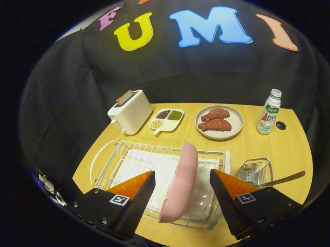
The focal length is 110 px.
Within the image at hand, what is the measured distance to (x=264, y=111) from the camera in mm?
265

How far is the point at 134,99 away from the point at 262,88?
2.168ft

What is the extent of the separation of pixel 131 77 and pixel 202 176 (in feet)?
2.514

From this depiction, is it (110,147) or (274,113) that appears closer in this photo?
(274,113)

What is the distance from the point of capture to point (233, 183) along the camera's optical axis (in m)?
0.087

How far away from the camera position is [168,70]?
57.2 cm

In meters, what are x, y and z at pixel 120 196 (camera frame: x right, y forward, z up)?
(-0.042, 0.070, -0.068)

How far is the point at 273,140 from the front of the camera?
0.874ft

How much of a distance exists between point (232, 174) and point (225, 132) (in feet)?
0.633

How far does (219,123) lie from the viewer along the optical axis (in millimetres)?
415

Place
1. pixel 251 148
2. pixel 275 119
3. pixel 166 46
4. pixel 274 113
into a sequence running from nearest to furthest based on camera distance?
pixel 274 113
pixel 251 148
pixel 275 119
pixel 166 46

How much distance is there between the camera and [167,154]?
1.293ft

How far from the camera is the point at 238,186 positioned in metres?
0.078

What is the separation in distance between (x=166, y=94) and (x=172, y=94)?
0.133ft

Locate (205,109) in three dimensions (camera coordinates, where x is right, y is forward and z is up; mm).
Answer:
(189, 511, 76)

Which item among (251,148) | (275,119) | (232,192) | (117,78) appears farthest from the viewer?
(117,78)

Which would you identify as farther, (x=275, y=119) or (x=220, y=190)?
(x=275, y=119)

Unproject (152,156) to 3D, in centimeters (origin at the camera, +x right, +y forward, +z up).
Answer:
(-4.9, 40.5, -14.1)

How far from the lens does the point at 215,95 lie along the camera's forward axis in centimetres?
56.1

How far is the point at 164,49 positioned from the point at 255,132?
638 mm

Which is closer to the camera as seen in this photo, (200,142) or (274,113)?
(274,113)

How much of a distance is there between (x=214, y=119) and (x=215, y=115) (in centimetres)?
3.3

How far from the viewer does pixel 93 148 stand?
0.599 meters
